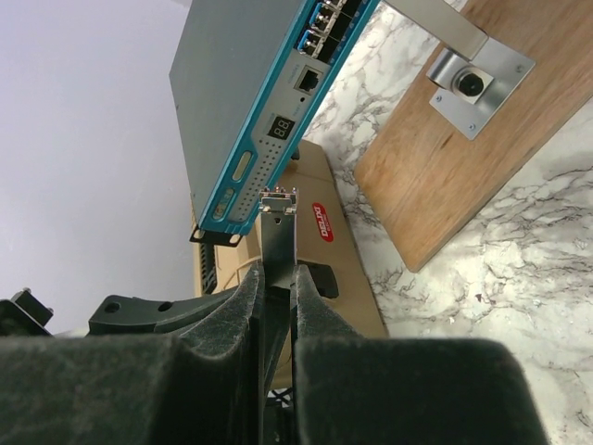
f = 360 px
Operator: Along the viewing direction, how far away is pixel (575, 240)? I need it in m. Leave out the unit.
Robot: 0.336
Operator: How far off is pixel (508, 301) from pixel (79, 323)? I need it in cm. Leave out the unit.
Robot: 73.7
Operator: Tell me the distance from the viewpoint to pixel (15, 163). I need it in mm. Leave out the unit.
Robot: 653
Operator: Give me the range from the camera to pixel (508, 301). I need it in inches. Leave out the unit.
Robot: 15.0
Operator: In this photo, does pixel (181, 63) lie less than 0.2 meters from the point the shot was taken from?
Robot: Nope.
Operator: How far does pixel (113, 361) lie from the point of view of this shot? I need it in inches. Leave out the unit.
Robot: 1.3
